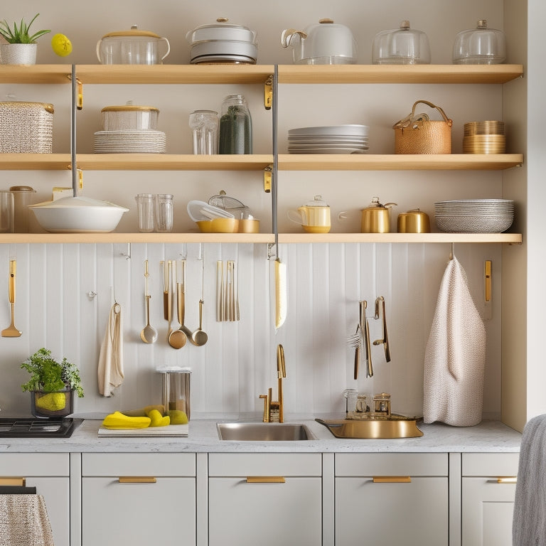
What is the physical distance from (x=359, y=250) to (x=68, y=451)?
142 cm

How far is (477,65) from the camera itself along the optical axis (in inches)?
111

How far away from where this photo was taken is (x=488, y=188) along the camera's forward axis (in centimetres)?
308

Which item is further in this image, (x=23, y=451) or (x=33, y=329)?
(x=33, y=329)

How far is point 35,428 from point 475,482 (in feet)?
5.40

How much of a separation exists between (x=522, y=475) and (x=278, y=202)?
1.45m

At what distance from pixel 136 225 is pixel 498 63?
1.63 metres

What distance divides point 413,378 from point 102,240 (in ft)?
4.67

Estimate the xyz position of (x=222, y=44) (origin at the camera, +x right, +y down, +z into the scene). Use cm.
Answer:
(-20, -88, 278)

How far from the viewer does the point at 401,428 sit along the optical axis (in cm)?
288

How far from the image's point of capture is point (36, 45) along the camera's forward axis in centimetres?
286

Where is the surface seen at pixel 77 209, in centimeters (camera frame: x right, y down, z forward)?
(-73, -24, 268)

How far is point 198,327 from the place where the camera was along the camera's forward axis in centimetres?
306

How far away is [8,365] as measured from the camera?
3.02 m

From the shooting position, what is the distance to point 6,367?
3021 mm

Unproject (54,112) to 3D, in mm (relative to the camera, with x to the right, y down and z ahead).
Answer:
(-918, -673, 3020)

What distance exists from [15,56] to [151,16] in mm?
599

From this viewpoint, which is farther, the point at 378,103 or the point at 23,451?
the point at 378,103

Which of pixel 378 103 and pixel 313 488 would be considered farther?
pixel 378 103

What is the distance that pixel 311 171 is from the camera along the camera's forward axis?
307 centimetres

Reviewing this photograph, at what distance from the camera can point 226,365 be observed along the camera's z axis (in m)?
3.07
